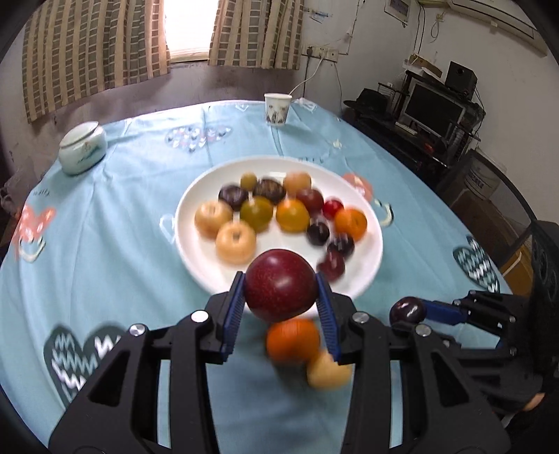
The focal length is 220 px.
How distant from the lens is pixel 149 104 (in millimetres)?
833

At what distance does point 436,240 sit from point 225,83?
113.1 cm

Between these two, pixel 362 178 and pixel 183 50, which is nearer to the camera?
pixel 362 178

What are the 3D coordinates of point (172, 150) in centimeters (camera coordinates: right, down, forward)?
(-22.5, -15.1, 39.6)

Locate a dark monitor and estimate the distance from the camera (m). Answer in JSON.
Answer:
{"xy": [435, 110], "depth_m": 0.995}

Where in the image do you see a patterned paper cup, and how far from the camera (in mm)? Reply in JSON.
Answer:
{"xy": [277, 109], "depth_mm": 490}

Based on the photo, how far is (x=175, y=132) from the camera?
45.2cm

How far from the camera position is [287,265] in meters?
0.10

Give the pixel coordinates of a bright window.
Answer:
[187, 28]

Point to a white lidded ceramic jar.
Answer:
[83,147]

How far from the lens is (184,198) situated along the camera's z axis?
0.25 m

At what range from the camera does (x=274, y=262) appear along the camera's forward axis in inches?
4.12

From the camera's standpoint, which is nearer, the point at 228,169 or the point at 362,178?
the point at 228,169

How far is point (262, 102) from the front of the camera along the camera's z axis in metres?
0.64

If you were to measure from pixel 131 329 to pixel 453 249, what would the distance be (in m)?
0.43

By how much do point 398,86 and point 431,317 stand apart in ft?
5.55

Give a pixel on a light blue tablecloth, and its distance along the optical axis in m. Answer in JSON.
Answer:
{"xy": [115, 223], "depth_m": 0.244}

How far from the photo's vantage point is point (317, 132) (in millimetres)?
522

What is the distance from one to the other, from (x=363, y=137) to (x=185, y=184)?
0.46m

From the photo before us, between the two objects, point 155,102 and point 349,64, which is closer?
point 155,102

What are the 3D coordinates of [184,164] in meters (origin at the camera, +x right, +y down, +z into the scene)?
(-0.175, -0.107, 0.362)

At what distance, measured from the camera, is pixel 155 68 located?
26.28 inches
